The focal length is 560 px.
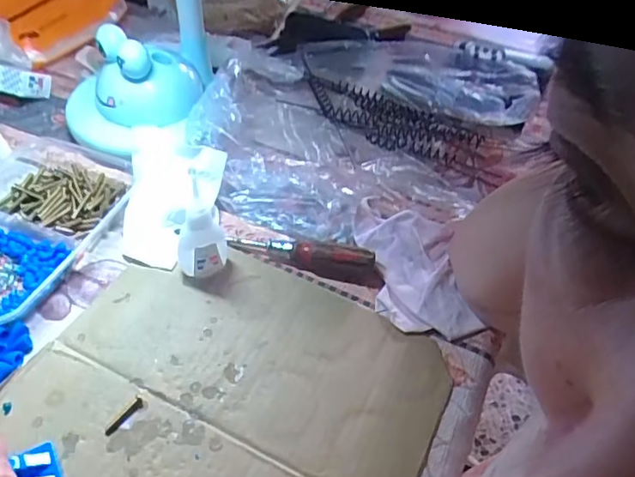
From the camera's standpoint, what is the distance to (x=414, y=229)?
0.45 metres

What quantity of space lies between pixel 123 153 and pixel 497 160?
13.68 inches

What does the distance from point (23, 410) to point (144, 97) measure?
0.957 feet

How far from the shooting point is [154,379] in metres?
0.36

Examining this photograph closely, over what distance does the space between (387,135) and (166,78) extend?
0.711 ft

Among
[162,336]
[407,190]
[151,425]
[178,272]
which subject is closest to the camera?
[151,425]

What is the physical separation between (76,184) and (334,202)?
0.21 metres

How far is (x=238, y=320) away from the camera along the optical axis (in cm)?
39.4

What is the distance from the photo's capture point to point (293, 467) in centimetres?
32.7

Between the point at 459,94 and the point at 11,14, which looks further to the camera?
the point at 11,14

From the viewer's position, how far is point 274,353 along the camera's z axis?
376 millimetres

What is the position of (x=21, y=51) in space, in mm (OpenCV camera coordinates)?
(-313, -197, 590)

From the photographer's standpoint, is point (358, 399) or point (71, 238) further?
point (71, 238)

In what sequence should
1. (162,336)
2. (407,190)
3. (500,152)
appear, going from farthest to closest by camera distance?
(500,152), (407,190), (162,336)

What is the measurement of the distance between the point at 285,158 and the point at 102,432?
28.7cm

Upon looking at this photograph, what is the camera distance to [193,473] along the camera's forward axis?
12.57 inches

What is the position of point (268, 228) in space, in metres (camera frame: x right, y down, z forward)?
(-0.041, -0.008, 0.459)

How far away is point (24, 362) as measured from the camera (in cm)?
35.7

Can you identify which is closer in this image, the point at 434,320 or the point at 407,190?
the point at 434,320

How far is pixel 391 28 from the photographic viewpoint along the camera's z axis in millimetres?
720

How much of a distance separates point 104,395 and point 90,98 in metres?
0.28

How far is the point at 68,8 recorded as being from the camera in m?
0.66

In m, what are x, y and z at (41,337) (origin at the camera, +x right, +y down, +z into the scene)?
(-0.184, 0.066, 0.372)
